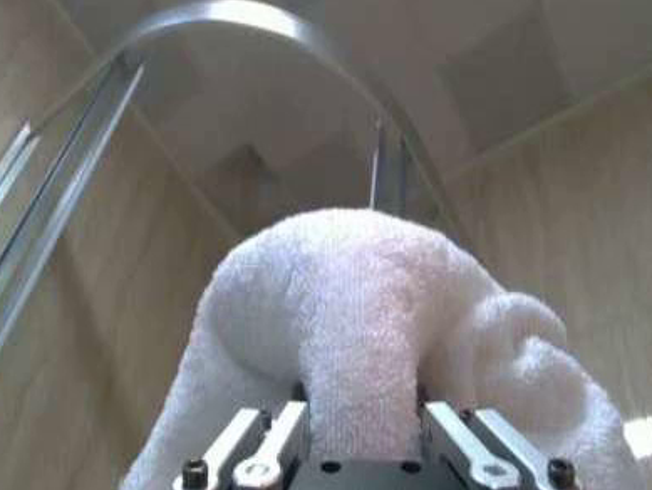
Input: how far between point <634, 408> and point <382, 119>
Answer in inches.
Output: 27.1
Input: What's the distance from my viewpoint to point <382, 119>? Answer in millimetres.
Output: 1248
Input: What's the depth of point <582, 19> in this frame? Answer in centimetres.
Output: 144.8
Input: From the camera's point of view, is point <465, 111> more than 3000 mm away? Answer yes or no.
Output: no
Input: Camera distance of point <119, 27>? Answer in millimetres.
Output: 1636
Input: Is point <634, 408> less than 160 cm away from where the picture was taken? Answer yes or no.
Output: yes
